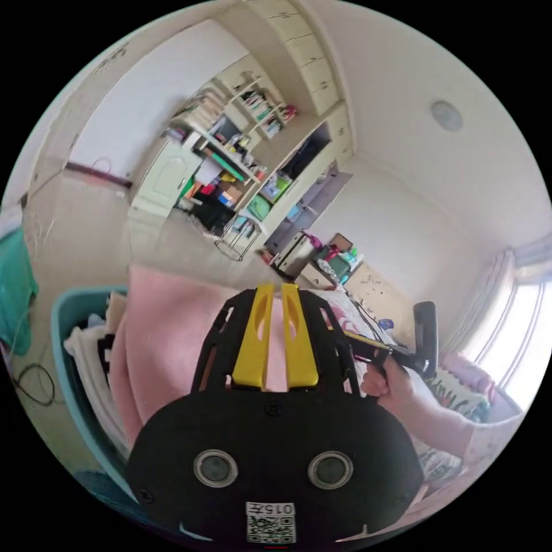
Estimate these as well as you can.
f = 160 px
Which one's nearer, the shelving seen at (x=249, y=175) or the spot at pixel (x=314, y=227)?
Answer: shelving seen at (x=249, y=175)
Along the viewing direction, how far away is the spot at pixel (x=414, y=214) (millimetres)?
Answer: 2550
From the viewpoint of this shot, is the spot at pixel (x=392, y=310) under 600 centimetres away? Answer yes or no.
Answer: yes
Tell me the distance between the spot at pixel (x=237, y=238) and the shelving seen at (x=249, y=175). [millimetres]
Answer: 1119
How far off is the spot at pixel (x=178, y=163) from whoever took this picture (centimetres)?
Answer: 126.2
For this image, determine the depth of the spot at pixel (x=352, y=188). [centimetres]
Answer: 311.4
